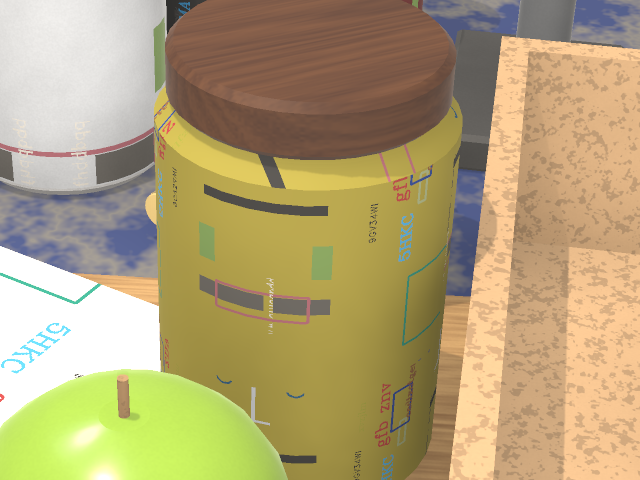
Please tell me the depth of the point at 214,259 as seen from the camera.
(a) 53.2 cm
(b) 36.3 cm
b
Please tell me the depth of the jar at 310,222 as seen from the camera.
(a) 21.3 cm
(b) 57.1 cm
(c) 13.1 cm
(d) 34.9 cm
d
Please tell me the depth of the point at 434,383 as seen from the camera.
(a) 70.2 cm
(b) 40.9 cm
b
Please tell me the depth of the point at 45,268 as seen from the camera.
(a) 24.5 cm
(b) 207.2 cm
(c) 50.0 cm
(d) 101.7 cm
c
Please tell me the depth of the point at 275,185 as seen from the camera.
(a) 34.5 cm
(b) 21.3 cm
a
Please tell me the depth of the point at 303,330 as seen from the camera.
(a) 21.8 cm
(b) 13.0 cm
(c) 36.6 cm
c
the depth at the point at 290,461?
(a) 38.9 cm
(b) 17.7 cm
a
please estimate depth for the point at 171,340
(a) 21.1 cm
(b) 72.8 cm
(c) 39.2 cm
c
